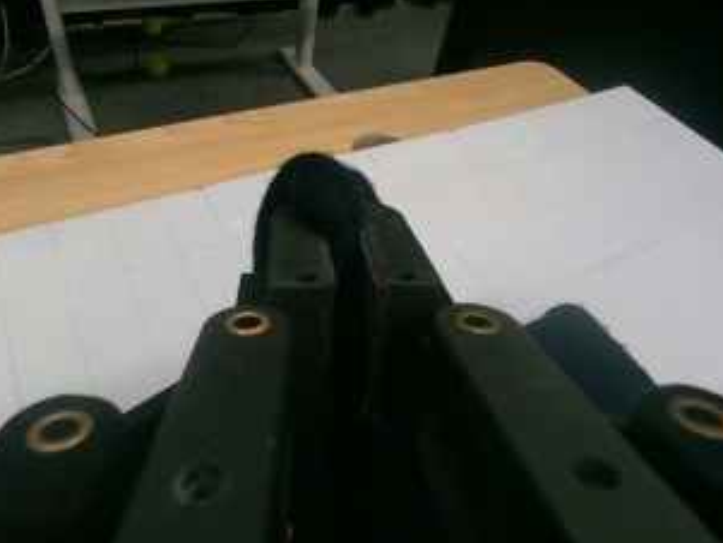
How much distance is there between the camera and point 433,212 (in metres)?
0.340

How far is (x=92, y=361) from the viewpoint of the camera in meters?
0.227

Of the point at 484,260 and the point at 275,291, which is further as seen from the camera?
the point at 484,260

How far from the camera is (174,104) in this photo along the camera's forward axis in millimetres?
1473

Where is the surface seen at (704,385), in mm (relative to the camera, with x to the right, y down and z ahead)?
(177, 59, 289)

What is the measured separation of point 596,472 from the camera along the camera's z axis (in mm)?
55

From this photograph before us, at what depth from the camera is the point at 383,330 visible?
0.283 feet

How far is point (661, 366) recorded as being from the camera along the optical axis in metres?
0.292

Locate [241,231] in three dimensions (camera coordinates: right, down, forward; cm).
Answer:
(-7.1, -2.3, 29.9)

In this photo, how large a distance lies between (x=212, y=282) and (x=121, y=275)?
48mm

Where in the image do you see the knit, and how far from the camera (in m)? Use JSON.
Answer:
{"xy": [325, 200], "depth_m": 0.103}

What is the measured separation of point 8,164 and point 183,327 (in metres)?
0.194

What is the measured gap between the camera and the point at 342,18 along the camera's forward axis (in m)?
2.048

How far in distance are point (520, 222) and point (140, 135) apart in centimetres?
27.3

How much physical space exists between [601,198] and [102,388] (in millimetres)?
341

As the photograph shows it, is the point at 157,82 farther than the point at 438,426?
Yes

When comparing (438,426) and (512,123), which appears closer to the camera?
(438,426)

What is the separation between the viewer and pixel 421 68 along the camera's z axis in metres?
1.875
